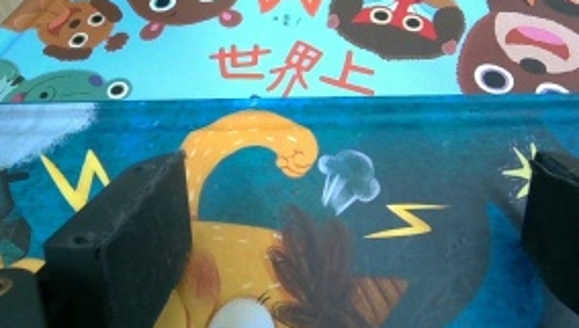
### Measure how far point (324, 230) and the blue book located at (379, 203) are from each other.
15mm

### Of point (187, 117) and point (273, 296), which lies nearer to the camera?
point (273, 296)

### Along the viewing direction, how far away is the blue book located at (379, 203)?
106mm

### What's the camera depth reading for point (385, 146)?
113mm

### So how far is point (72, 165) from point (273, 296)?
62mm

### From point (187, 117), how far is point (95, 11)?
64mm

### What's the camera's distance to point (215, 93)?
134mm

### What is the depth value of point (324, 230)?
104mm

